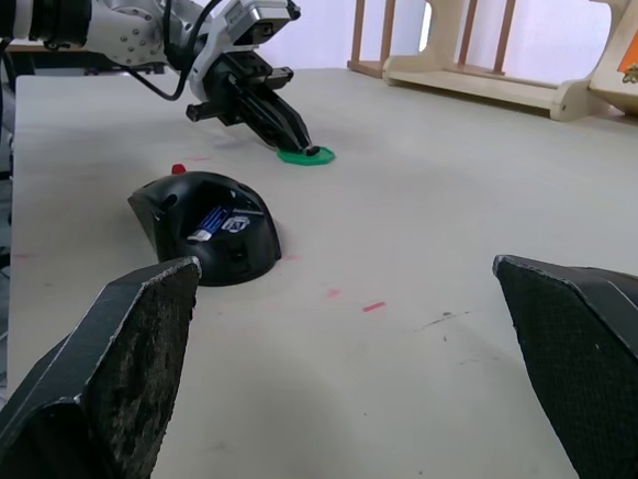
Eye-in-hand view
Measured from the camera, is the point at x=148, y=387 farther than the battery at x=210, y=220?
no

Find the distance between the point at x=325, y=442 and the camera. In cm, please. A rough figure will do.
around 12 cm

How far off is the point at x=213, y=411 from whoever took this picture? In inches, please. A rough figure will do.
around 5 in

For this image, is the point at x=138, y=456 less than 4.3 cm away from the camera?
no

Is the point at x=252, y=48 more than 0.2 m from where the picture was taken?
yes

